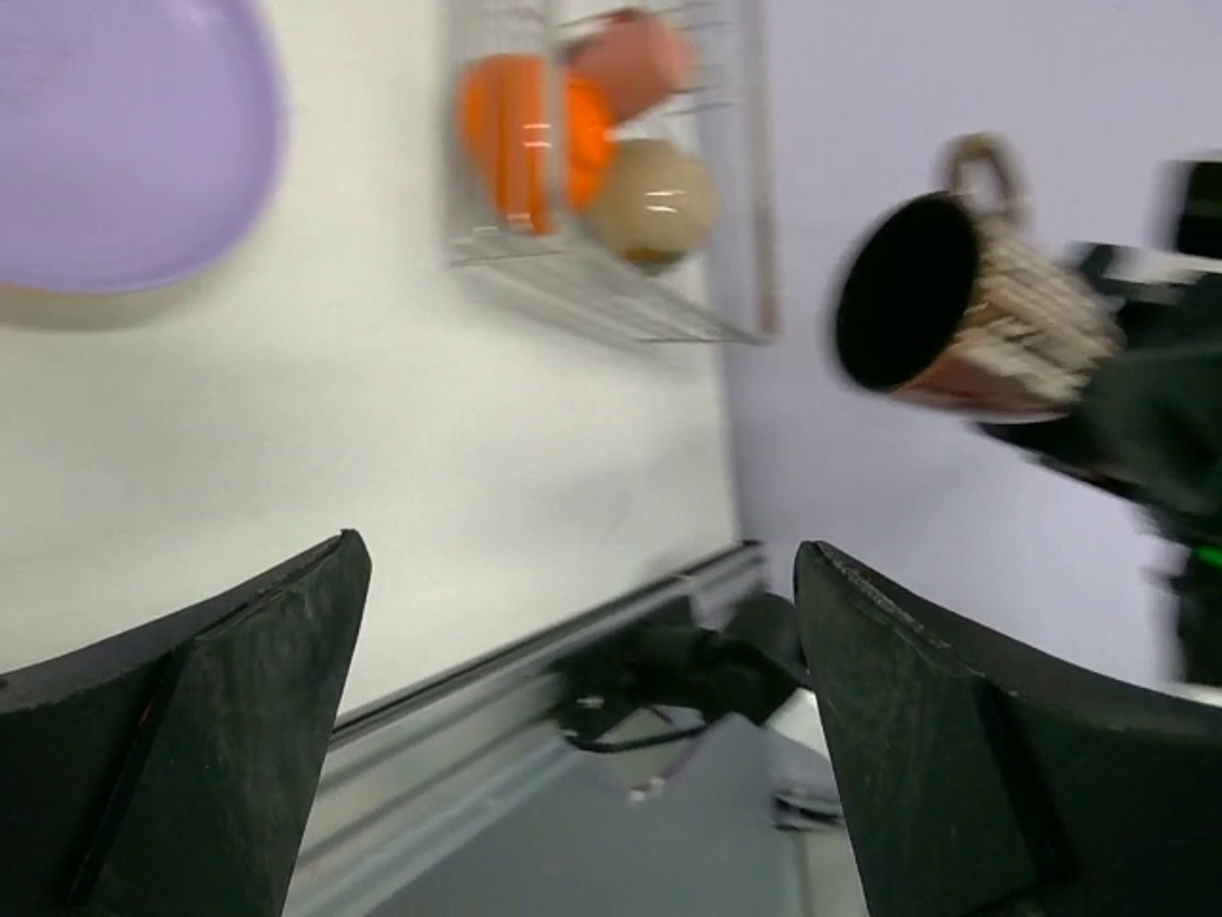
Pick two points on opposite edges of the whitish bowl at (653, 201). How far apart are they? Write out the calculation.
True size ~ 9.1 cm
Edge pixels: (627, 259), (682, 152)
Size in the image = sqrt((682 - 627)**2 + (259 - 152)**2) = 120 px
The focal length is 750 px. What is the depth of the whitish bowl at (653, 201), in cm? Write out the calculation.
Distance from the camera = focal length * true size / size in the image = 750 * 9.1 / 120 = 56.9 cm
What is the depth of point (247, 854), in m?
0.101
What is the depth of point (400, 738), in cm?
41.4
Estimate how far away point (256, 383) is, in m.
0.361
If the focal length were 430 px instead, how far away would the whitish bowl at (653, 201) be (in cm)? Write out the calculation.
Distance from the camera = focal length * true size / size in the image = 430 * 9.1 / 120 = 32.6 cm
